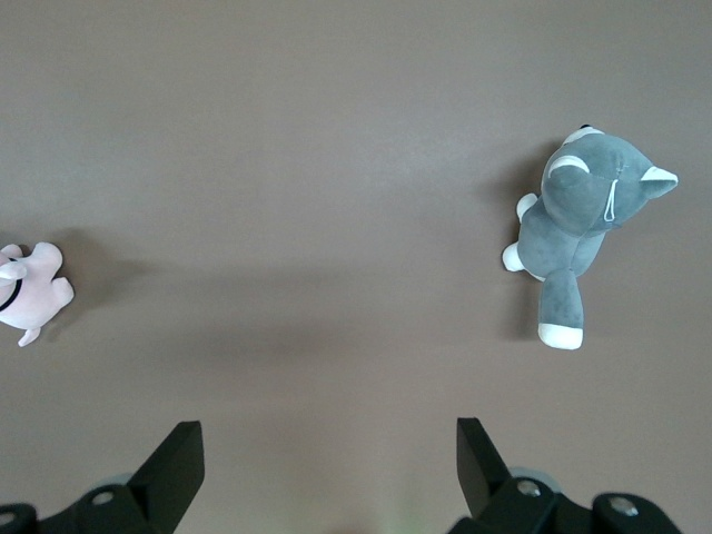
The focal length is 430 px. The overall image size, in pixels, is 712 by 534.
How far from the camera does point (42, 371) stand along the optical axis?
2.154ft

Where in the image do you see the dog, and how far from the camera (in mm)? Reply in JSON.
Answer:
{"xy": [579, 210], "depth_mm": 483}

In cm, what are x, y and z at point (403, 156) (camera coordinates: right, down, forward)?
(6.3, -15.8, 60.5)

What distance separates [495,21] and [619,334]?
1.591 ft

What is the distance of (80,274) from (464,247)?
0.57m

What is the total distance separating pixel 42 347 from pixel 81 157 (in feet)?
0.97

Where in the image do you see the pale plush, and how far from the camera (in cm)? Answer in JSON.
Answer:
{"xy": [28, 293], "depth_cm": 56.9}

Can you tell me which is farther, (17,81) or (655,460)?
(655,460)

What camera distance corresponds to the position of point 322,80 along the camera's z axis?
591 mm

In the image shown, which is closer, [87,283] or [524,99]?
[524,99]

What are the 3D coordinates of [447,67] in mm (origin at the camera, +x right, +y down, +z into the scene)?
(122, -276, 587)

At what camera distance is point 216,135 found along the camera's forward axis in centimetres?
60.3

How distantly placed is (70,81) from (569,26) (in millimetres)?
689

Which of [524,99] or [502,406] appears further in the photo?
[502,406]

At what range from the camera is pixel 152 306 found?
640mm

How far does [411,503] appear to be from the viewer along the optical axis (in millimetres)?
689

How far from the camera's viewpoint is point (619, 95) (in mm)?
591

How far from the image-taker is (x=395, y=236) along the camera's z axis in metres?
0.62

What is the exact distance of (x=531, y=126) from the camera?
0.60 m
